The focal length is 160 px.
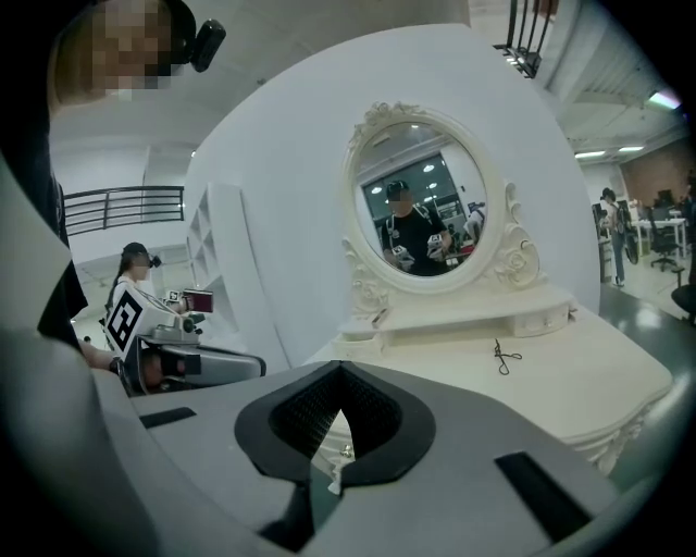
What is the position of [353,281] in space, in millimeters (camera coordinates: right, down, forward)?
(25, 5, 662)

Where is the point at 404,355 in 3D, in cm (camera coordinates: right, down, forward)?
(17.3, 23.2, 46.5)

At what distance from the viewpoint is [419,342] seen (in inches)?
19.81

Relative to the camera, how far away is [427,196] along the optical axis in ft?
1.618

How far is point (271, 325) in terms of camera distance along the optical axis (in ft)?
3.381

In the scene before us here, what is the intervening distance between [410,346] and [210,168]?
247.0cm

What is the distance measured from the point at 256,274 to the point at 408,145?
1103mm

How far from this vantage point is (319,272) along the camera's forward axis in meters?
0.793

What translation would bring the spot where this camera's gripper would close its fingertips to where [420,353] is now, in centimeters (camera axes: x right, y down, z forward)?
(22.5, 16.7, 34.0)

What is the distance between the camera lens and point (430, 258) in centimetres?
53.0

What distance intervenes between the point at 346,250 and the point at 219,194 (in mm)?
1022

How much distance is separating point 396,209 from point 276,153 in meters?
0.834

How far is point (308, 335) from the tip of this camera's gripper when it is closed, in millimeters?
884

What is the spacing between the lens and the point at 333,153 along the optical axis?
64.1cm

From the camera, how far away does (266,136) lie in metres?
0.824

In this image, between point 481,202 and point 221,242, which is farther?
point 221,242

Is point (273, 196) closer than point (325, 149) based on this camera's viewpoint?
No

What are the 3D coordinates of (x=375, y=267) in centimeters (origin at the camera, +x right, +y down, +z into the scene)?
(10.2, -4.7, 59.2)

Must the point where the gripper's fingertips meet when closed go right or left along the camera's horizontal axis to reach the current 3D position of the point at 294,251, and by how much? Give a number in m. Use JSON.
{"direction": "left", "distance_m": 0.283}

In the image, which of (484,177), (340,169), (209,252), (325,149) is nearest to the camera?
(484,177)

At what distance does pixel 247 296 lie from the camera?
949mm

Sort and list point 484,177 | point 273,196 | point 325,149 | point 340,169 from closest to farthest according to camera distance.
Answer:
point 484,177 → point 340,169 → point 325,149 → point 273,196

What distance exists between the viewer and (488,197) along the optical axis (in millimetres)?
377

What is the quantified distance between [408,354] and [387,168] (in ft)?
2.119

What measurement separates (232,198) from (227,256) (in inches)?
17.42

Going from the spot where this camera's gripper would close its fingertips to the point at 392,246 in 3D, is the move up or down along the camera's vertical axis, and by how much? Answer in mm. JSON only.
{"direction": "up", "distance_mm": 177}
